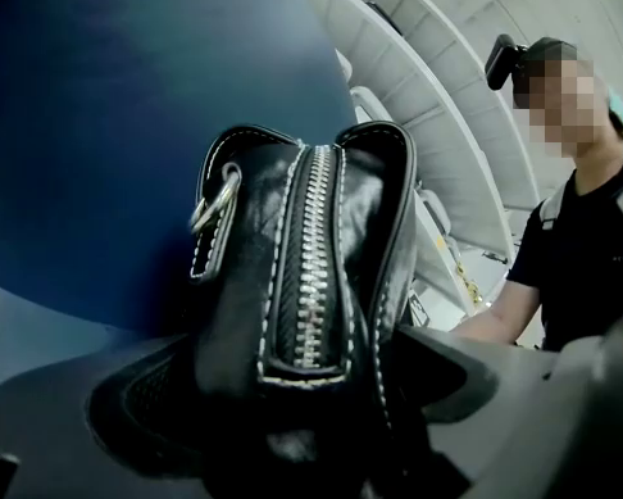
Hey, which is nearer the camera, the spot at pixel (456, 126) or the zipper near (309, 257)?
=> the zipper near (309, 257)
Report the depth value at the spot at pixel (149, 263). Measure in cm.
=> 12 cm
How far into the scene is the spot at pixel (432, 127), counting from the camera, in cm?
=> 79 cm
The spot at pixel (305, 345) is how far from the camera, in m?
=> 0.08 m
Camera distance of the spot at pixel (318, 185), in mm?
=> 99 mm
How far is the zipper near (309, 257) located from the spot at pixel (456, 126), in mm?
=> 1010 mm
